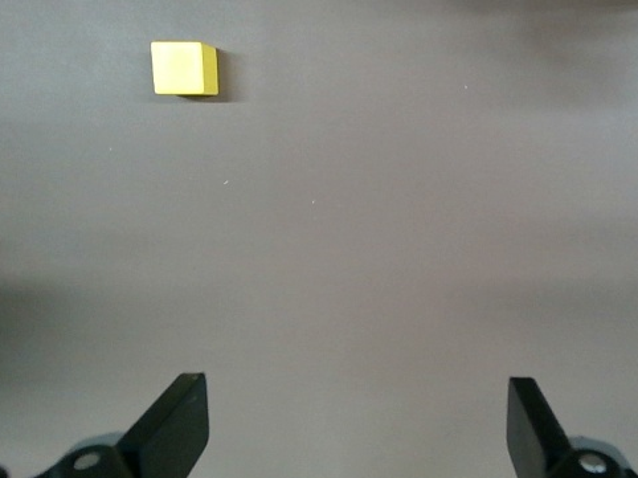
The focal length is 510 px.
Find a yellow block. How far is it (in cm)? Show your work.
Location: (183, 62)
Edges: (152, 68), (216, 68)
Size in the image = 216 - 152 = 64 px
Physical size ≈ 5.9 cm
Distance from the camera = focal length * physical size / size in the image = 510 * 5.9 / 64 = 47.0 cm
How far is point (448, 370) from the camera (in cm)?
61.2
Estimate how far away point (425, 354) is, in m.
0.608
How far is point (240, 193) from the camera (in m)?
0.570
